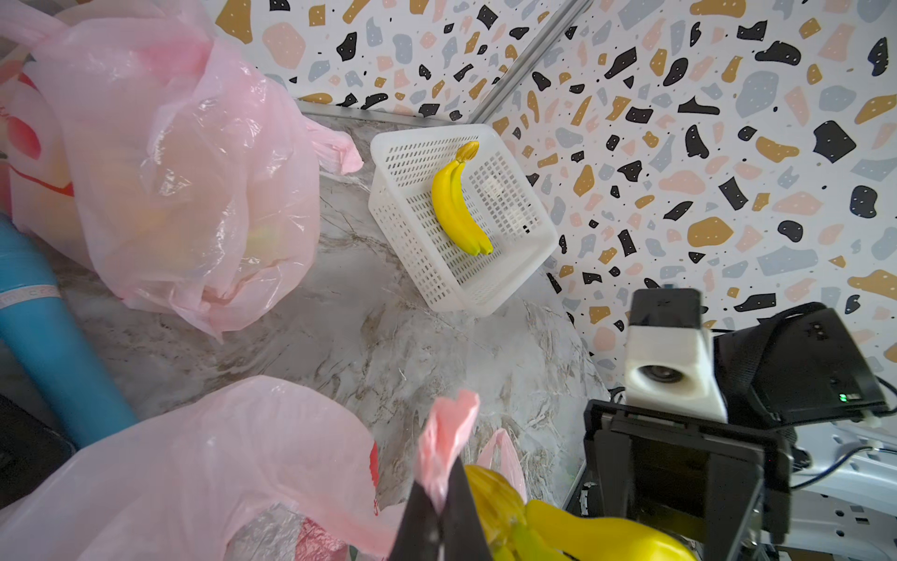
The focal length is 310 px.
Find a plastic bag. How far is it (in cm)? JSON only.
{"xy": [191, 143], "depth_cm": 20.6}
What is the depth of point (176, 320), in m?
0.295
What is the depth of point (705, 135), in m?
0.568
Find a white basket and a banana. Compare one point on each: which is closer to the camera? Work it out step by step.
White basket: at (422, 145), depth ≈ 48.6 cm
Banana: at (459, 225), depth ≈ 54.7 cm
Compare the depths: 48.6 < 54.7
Answer: white basket
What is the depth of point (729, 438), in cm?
16.7
